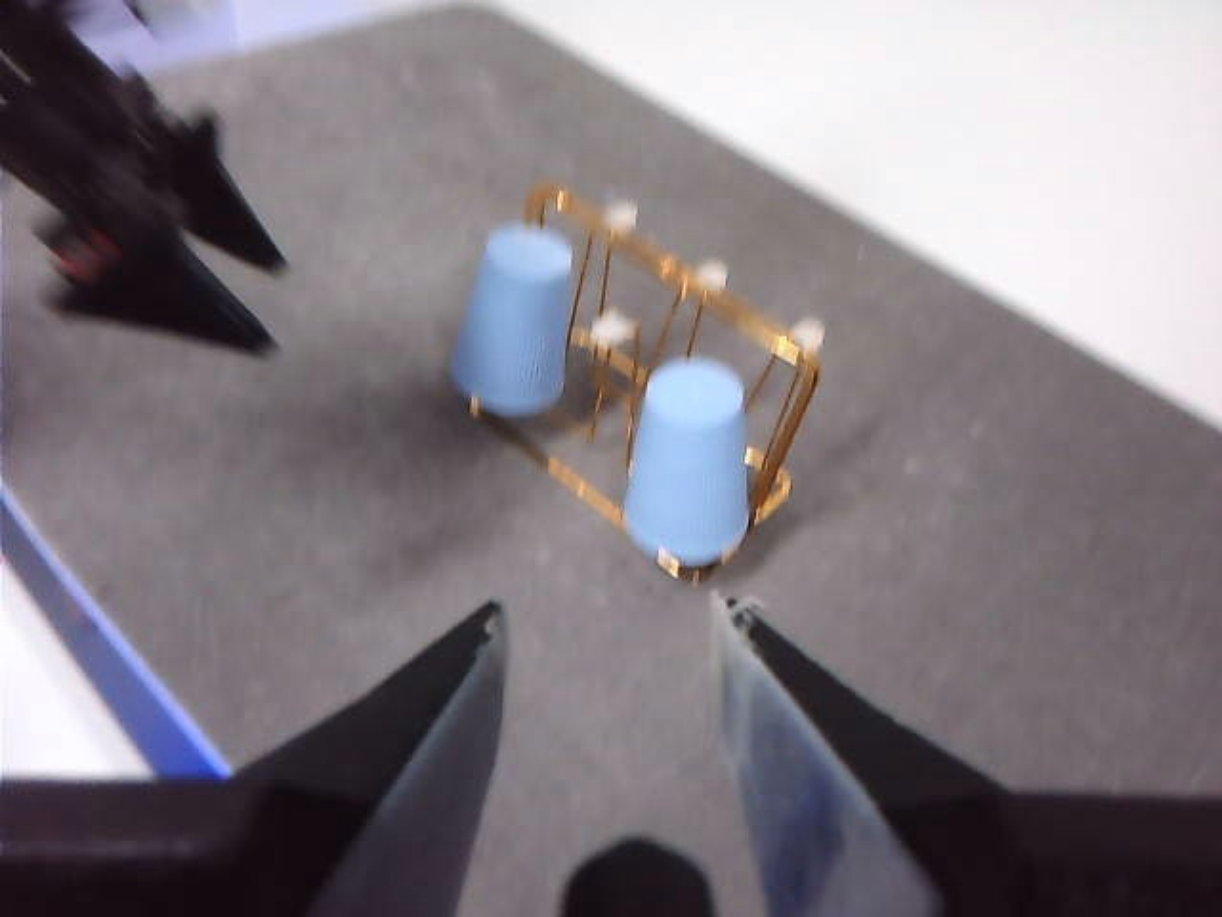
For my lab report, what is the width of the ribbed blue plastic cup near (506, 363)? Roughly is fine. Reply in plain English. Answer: From the image, the width of the ribbed blue plastic cup near (506, 363) is estimated at 6 centimetres.
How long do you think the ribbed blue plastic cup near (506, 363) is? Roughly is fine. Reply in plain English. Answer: The actual length of the ribbed blue plastic cup near (506, 363) is close to 12 centimetres.
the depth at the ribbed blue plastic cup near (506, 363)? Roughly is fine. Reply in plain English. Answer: From the lens, the ribbed blue plastic cup near (506, 363) is about 55 centimetres away.
